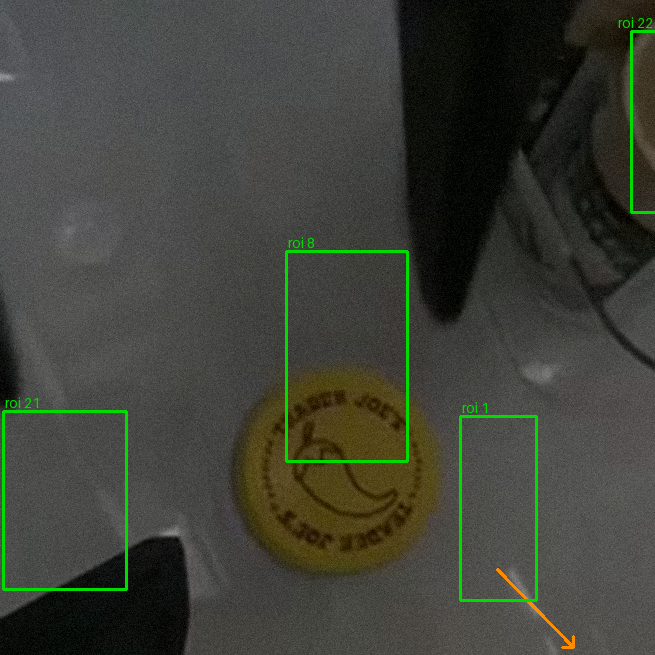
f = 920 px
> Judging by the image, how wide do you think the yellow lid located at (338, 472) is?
Approximately 1.9 in
